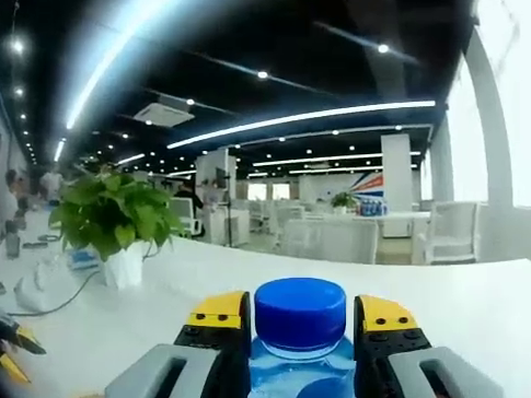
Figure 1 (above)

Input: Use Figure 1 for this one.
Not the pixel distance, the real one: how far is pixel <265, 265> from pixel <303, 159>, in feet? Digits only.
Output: 14.1
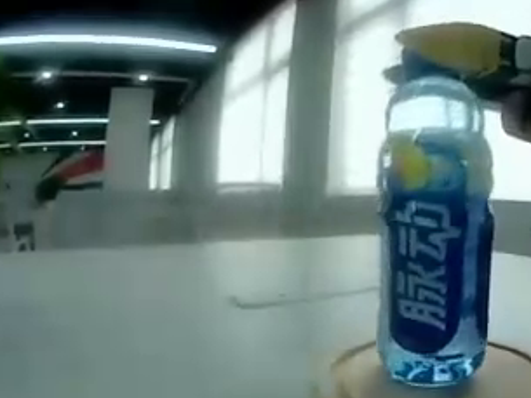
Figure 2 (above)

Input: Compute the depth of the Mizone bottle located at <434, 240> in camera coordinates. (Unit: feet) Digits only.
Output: 0.6
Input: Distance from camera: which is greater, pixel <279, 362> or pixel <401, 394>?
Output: pixel <279, 362>
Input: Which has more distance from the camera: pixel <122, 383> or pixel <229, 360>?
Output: pixel <229, 360>
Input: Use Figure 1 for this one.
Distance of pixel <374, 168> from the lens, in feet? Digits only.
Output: 14.8
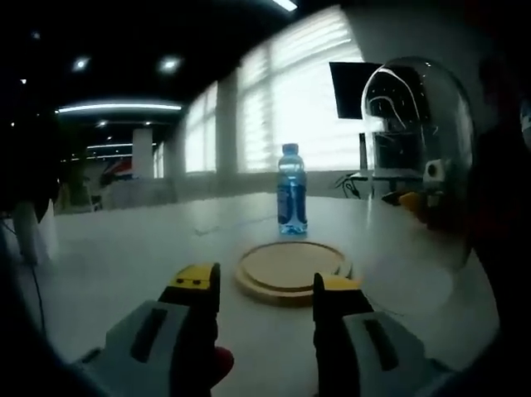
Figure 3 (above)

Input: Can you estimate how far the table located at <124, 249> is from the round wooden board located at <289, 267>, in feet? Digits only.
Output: 1.3
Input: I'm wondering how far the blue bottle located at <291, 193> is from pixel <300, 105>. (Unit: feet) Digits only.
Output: 5.1
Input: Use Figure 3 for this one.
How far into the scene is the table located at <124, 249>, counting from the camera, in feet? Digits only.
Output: 1.0
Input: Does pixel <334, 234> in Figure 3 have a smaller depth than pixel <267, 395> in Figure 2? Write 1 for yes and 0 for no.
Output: 0
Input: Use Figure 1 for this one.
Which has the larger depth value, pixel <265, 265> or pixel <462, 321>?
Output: pixel <265, 265>
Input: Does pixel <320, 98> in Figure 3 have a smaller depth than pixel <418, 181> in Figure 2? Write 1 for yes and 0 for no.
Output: 0
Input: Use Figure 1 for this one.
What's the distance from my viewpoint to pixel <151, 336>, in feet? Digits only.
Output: 1.1
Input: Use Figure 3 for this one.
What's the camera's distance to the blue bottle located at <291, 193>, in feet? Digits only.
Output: 1.3
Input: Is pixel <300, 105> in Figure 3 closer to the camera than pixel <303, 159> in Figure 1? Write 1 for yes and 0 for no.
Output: 1
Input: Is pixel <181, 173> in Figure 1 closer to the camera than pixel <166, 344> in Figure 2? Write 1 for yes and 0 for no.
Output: 0
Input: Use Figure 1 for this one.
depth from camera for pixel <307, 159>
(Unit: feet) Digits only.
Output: 16.0
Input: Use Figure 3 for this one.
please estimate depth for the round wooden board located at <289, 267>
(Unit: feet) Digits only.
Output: 0.8
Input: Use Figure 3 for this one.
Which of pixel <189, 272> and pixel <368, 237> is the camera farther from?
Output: pixel <368, 237>
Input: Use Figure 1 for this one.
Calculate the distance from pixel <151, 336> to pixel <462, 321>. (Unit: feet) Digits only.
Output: 1.9
